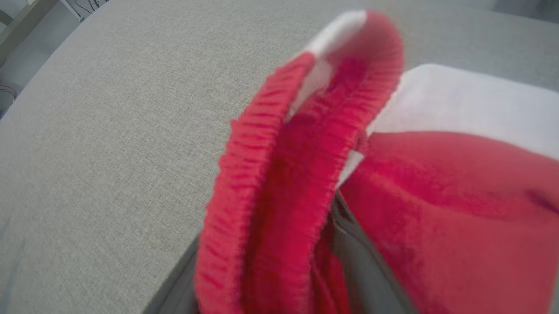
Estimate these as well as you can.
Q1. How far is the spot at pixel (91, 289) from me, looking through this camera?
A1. ~15.1 centimeters.

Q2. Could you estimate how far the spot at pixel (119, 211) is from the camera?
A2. ~17.2 centimeters.

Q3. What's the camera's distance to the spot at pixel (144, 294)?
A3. ~13.8 centimeters.

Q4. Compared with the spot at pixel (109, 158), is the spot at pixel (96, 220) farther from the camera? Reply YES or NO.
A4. NO.

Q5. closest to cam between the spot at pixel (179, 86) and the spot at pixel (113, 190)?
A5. The spot at pixel (113, 190).

